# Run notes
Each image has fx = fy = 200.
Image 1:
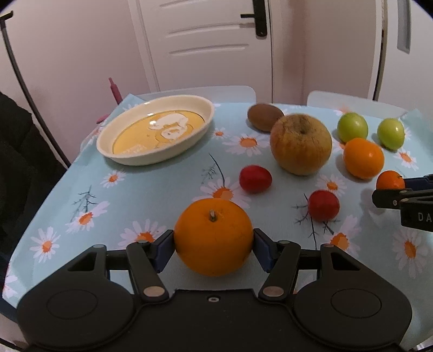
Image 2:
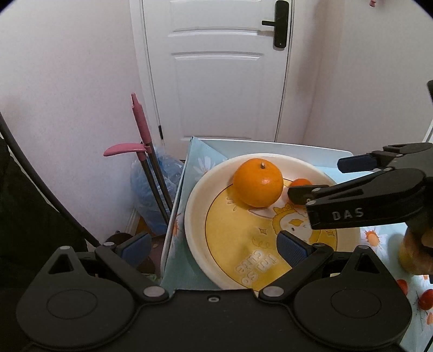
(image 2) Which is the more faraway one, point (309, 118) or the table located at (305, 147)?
Point (309, 118) is more distant.
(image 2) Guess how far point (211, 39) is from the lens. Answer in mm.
831 mm or so.
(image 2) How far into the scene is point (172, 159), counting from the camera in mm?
About 872 mm.
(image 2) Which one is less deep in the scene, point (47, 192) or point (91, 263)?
Point (91, 263) is closer to the camera.
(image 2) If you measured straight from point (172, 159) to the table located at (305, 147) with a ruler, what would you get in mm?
I'd say 677 mm.
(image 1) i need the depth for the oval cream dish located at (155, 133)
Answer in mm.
326 mm from the camera.
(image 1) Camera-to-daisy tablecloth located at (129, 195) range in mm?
About 240 mm.
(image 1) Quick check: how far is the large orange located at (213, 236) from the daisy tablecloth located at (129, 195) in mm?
Around 159 mm.
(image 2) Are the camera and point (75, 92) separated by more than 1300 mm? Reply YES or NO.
NO
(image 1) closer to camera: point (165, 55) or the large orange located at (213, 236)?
The large orange located at (213, 236).
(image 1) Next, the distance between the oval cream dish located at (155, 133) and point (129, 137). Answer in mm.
Around 50 mm.
